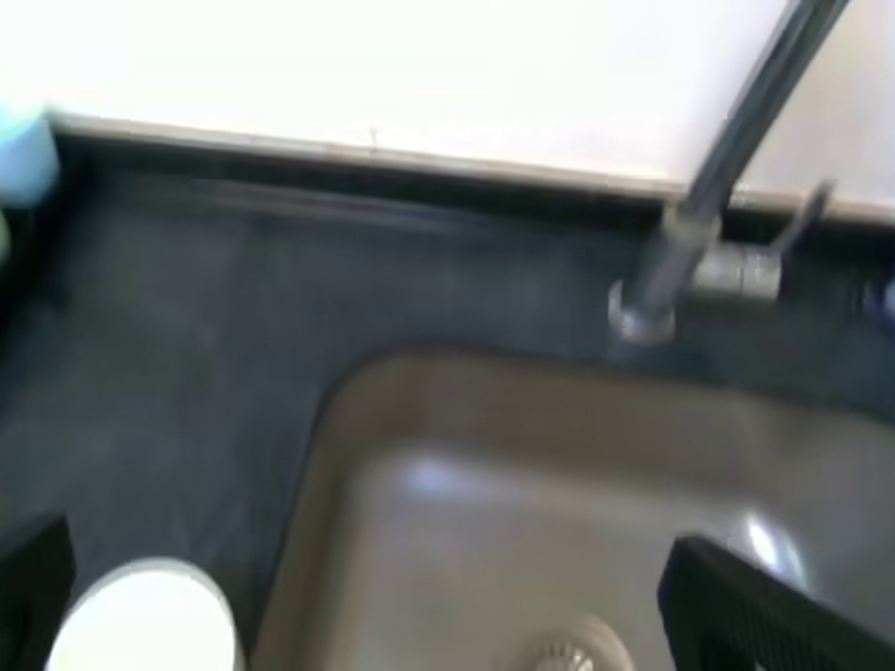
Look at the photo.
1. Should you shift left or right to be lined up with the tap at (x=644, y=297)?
right
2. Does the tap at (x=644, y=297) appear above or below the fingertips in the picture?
Above.
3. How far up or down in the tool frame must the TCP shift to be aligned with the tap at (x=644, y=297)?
Down by 11.0 centimetres.
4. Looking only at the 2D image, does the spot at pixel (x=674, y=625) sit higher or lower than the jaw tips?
Lower.
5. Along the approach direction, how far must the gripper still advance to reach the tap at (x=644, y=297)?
Approx. 34.1 centimetres.
